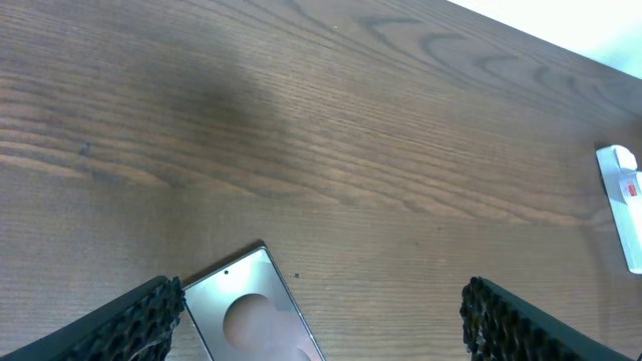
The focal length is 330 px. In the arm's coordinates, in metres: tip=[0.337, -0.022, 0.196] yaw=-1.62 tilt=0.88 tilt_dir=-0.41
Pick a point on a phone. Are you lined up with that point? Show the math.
Phone: pixel (253, 329)
Spot straight below the gripper: (228, 296)
Gap right in the picture ~ 0.022 m
Gap up in the picture ~ -0.025 m
Picture right, in the arm's axes = (cos(yaw), sin(yaw)) = (cos(-1.62), sin(-1.62)) = (-0.049, -0.999)
Picture up, in the arm's axes = (-sin(yaw), cos(yaw)) = (0.999, -0.049)
Move = gap right * picture right + gap up * picture up = 0.022 * (-0.049, -0.999) + (-0.025) * (0.999, -0.049) = (-0.026, -0.021) m
Target = tip + move = (0.337, -0.022) + (-0.026, -0.021) = (0.311, -0.043) m
Distance to move = sqrt((-0.026)**2 + (-0.021)**2) = 0.033 m
Lined up (within 0.02 m)? 0.033 >= 0.02, so no
